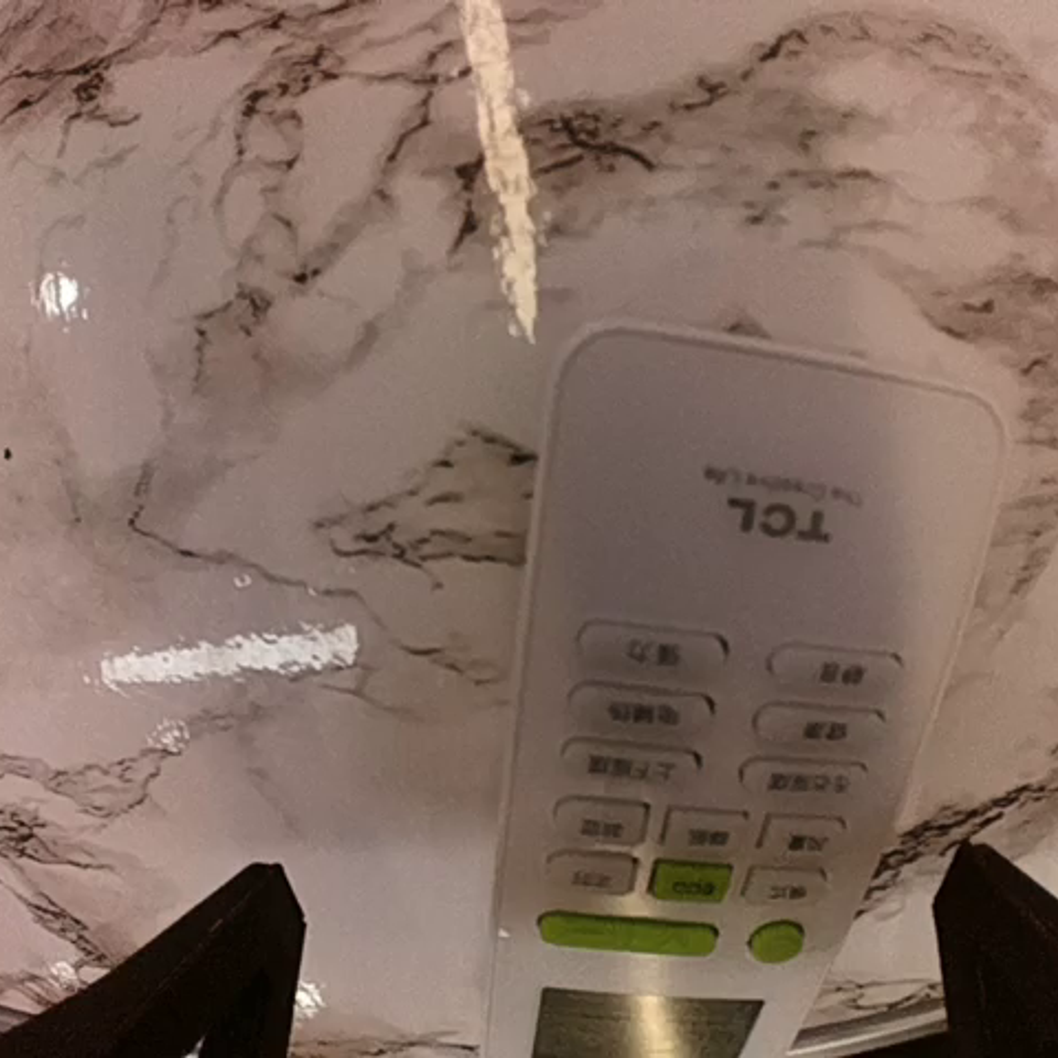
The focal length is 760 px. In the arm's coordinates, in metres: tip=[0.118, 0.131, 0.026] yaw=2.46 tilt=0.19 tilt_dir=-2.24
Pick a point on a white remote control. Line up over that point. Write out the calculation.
White remote control: pixel (765, 516)
Going straight down, the gripper lands at: (619, 819)
Error right in the image: about 0.019 m
Error up in the image: about 0.048 m
Image right, in the arm's axes = (cos(yaw), sin(yaw)) = (cos(2.46), sin(2.46)) = (-0.777, 0.630)
Image up, in the arm's axes = (-sin(yaw), cos(yaw)) = (-0.630, -0.777)
Move = error right * image right + error up * image up = 0.019 * (-0.777, 0.630) + 0.048 * (-0.630, -0.777) = (-0.045, -0.025) m
New position = tip + move = (0.118, 0.131) + (-0.045, -0.025) = (0.073, 0.106) m
Distance to move = sqrt((-0.045)^2 + (-0.025)^2) = 0.051 m
Lined up to begin with (within 0.02 m)? 0.051 >= 0.02, so no
